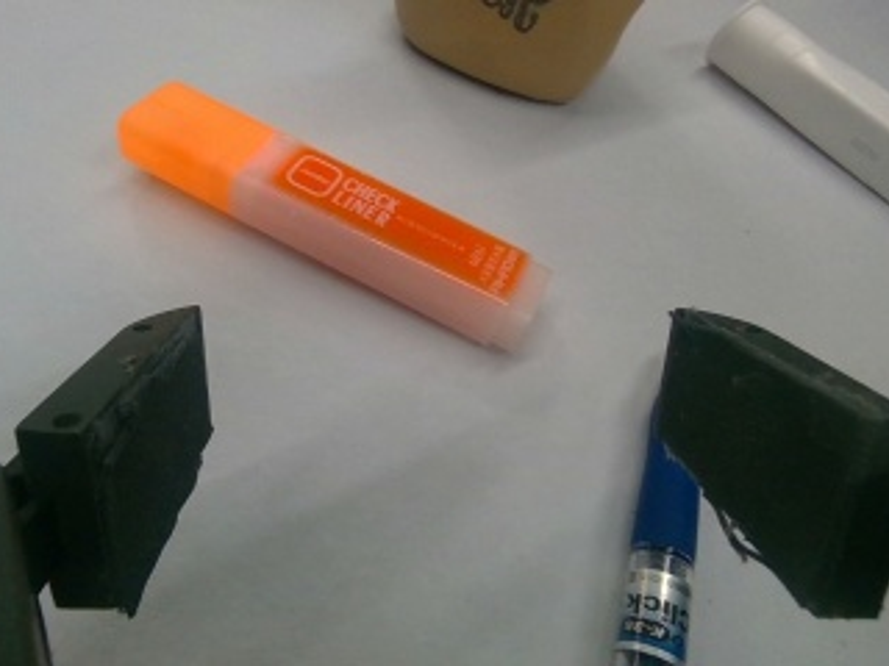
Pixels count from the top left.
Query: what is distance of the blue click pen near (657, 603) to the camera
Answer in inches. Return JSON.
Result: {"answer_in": 4.4}
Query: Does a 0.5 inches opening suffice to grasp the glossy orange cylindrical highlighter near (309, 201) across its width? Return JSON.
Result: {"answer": false}
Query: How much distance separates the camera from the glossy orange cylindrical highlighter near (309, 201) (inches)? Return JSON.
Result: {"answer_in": 5.7}
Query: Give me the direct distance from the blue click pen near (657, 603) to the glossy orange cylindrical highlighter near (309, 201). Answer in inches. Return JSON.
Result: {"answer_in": 4.4}
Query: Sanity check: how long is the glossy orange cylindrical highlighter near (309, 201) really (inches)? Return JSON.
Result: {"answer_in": 4.5}
